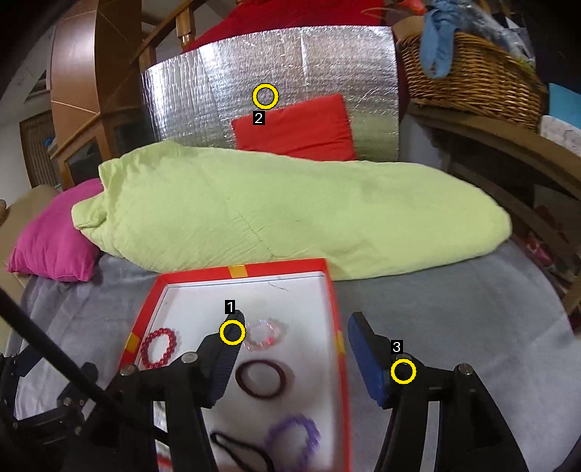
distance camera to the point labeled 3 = 6.5 cm
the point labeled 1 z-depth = 9.4 cm
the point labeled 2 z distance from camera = 66.2 cm
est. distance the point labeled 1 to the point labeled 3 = 7.3 cm
